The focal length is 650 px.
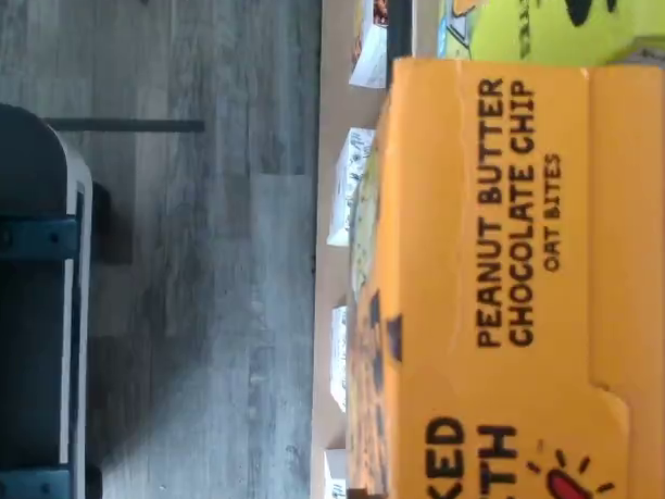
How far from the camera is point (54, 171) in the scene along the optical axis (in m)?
0.665

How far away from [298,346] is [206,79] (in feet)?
1.432

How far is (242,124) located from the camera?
1028 millimetres

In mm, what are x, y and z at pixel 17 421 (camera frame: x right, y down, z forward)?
(-305, 166, 638)

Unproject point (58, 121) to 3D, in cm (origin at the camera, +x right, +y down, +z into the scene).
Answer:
(-41.4, -19.3, 100.4)

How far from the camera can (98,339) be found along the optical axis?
974 mm

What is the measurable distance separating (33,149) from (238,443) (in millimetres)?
519

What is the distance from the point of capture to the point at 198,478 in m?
0.960

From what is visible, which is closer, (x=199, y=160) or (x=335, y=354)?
(x=335, y=354)

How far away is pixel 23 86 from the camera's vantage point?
1.006 meters

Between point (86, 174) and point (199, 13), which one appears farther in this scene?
point (199, 13)

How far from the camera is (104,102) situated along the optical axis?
1.014m

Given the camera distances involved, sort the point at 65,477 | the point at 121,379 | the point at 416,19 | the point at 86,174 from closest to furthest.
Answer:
the point at 416,19 < the point at 65,477 < the point at 86,174 < the point at 121,379

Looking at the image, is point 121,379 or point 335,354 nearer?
point 335,354

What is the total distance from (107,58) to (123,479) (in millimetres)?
632

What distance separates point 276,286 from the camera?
100.5 cm

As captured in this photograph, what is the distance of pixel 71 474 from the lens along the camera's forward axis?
622 mm

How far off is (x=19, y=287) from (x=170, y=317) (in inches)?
13.64

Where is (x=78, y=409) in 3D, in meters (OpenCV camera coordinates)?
(-0.269, 0.169, 0.698)

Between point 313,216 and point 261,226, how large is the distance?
8.3cm

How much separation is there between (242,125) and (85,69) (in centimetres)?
25.2

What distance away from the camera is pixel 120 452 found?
37.63 inches

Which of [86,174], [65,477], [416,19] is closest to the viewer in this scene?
[416,19]
